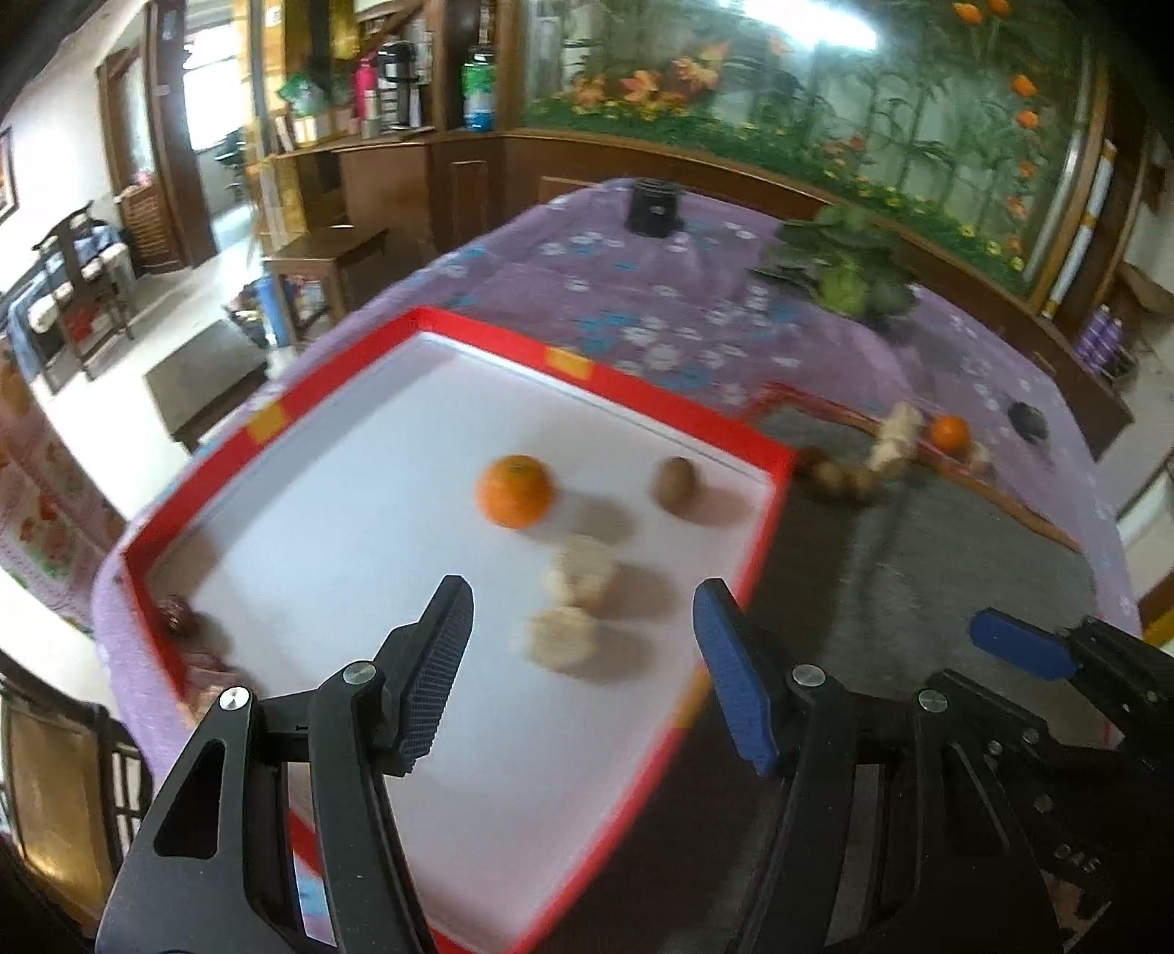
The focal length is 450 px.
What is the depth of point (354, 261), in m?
1.078
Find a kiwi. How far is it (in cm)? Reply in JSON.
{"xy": [674, 488], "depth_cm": 20.1}
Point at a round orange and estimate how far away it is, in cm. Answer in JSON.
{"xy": [515, 488], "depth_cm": 18.5}
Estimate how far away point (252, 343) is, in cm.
73.0
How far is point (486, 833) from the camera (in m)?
0.119
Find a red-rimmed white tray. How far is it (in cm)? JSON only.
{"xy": [315, 531], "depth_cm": 19.4}
